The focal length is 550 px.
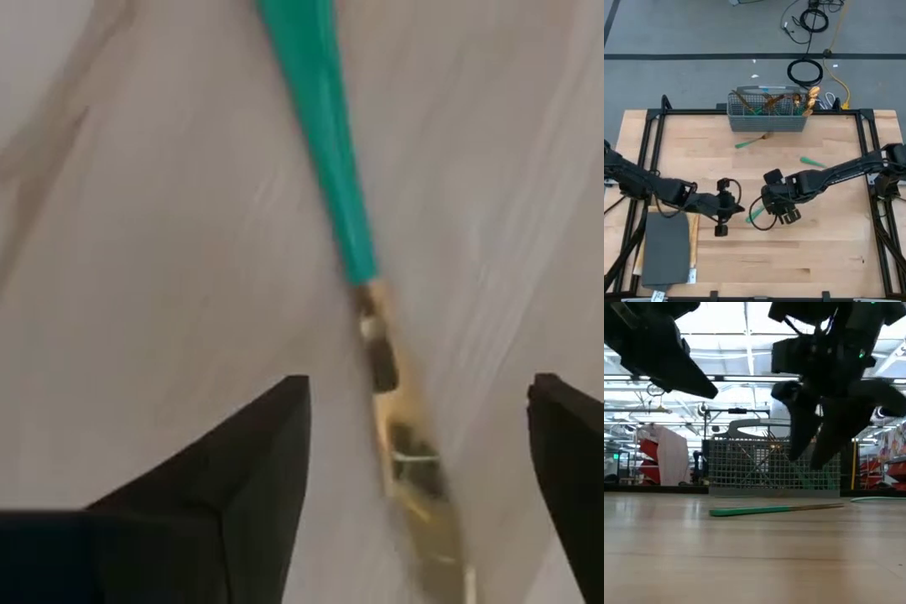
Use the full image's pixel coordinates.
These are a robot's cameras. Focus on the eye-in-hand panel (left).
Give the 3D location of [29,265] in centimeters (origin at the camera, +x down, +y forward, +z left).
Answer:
(-0.9, 14.4, 6.8)

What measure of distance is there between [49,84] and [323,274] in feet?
0.276

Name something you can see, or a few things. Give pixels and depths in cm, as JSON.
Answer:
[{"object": "slim teal handle", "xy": [317, 136], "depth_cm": 14.8}]

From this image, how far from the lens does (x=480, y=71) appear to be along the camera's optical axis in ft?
0.521

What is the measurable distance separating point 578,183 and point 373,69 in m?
0.076

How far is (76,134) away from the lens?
5.66 inches

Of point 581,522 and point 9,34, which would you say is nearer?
point 581,522

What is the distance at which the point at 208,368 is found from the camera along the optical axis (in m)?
0.153

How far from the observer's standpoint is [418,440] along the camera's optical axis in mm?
163

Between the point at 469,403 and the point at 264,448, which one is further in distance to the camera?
the point at 469,403

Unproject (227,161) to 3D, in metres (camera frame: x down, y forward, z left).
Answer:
(-0.038, 0.150, 0.020)

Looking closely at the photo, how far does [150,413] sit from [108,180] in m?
0.063

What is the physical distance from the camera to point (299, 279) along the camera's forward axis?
0.508ft

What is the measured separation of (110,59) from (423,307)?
10.8 cm

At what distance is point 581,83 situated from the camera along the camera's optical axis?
0.164 metres

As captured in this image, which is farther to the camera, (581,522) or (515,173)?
(515,173)

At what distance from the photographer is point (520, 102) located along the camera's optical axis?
162 millimetres

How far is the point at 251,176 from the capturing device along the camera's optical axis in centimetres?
15.1
